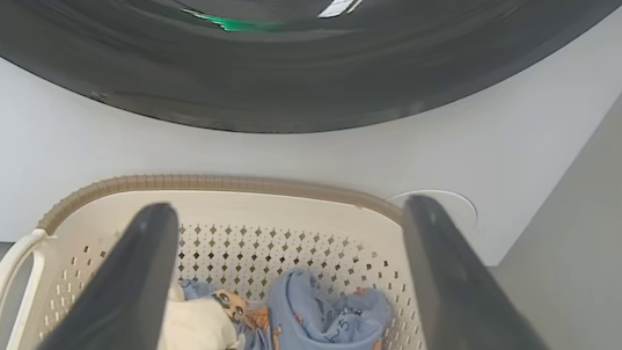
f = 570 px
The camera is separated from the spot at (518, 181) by 472 mm.
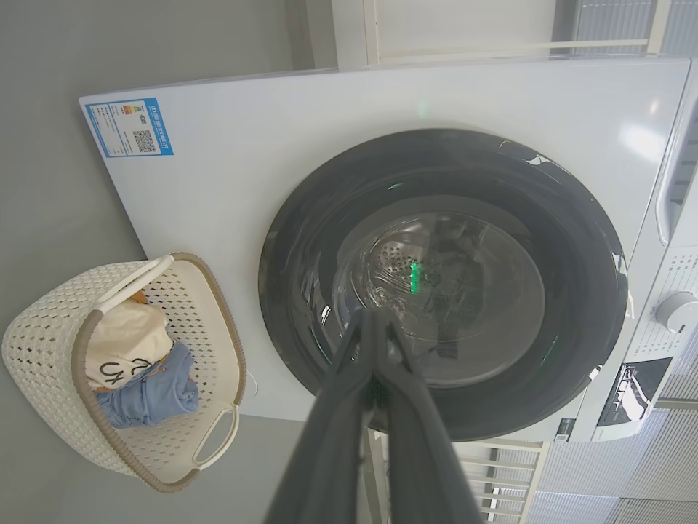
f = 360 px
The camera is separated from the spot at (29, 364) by 371 mm.
